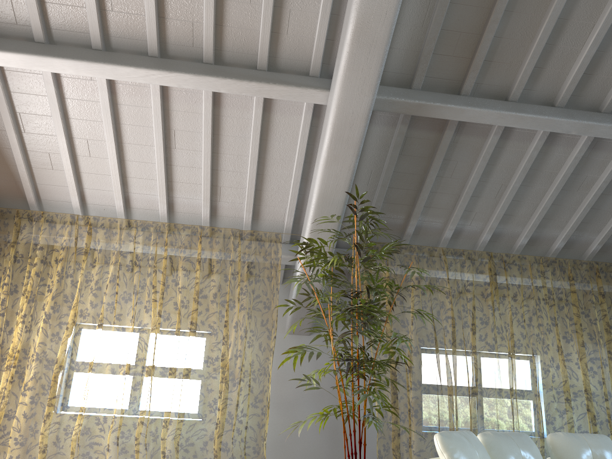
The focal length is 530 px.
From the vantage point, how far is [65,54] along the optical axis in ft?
13.1

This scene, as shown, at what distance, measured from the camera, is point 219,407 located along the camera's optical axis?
16.5 m

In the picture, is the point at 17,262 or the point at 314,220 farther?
the point at 17,262

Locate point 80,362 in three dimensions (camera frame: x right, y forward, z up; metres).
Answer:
(-5.38, 12.68, -3.18)

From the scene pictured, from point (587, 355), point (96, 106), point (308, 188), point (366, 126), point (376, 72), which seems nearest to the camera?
point (376, 72)

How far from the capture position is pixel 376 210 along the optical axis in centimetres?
539

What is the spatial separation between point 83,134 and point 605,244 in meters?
5.55

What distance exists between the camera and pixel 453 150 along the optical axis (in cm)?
495

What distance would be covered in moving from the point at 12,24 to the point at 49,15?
0.31 metres

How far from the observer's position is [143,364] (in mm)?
12187

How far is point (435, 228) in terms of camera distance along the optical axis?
5.69 meters

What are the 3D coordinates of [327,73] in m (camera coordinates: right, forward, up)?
(0.17, 4.37, 1.29)

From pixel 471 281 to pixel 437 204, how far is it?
571 centimetres

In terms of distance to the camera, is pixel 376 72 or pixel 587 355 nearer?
pixel 376 72

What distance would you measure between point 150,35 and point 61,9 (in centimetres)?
67

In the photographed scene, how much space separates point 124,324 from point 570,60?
11.3m

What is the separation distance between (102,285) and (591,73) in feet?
39.2

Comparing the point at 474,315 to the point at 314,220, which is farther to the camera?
the point at 474,315

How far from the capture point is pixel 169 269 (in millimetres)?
13098

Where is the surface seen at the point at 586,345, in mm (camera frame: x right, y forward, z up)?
(5357, 10140, -2213)

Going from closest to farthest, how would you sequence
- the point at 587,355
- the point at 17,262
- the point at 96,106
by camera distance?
the point at 96,106
the point at 587,355
the point at 17,262

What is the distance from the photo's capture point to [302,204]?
541 centimetres

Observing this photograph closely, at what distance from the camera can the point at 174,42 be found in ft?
13.7
